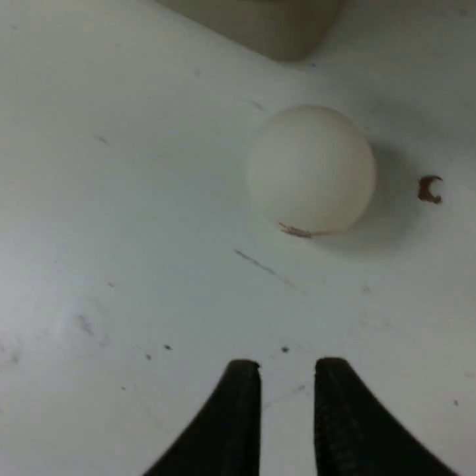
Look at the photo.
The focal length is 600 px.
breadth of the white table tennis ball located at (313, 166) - 3.8 centimeters.
